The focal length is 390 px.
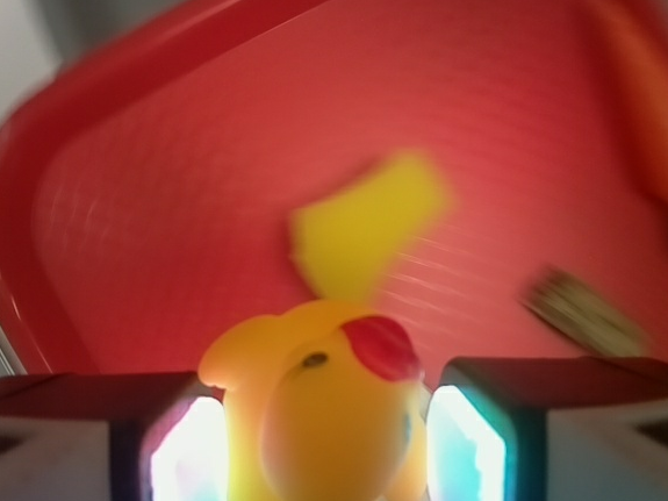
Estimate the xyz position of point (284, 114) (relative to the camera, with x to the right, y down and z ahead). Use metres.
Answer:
(-0.020, -0.055, 0.154)

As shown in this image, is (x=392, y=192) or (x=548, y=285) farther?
(x=548, y=285)

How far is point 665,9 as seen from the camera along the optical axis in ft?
0.532

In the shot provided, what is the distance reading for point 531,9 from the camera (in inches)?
6.45

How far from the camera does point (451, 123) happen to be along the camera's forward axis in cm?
16.2

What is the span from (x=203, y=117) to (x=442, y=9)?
109mm

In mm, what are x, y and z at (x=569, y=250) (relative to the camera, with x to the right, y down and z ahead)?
(104, 0, 169)

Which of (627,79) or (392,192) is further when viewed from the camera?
(627,79)

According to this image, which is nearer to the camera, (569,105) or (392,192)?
(392,192)

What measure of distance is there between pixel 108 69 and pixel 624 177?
223 millimetres

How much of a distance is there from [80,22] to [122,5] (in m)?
0.019

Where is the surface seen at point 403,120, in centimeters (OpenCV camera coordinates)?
(2.9, -5.4, 15.9)

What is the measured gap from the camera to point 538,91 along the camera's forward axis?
0.165 m

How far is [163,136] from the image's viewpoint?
0.150 meters

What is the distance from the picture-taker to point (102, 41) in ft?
0.487

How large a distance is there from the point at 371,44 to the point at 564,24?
8.9 cm

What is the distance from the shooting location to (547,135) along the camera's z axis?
0.166 metres

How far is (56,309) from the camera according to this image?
0.483 feet

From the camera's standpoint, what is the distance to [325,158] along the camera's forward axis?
157mm

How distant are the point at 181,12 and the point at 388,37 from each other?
0.083 metres

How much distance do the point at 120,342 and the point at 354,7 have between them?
0.553 ft
